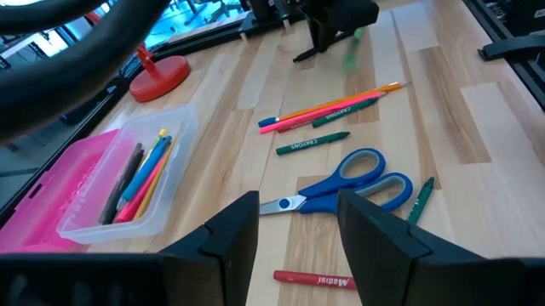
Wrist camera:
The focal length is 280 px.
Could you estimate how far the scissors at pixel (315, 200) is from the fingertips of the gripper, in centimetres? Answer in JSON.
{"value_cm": 15.9}
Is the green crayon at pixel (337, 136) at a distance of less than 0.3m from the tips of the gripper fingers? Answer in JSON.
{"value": true}
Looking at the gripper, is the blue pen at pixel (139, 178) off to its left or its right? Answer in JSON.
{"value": "left"}
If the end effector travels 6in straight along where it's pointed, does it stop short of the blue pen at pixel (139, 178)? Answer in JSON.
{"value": true}
